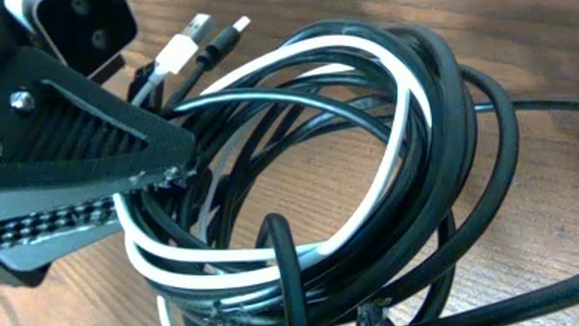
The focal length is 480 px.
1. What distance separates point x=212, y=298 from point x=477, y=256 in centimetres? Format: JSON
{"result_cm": 13.2}
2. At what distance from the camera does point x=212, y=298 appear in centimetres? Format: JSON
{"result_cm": 12.3}
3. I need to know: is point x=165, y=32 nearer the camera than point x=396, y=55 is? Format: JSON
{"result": false}
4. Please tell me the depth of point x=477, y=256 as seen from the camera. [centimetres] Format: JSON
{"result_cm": 20.7}
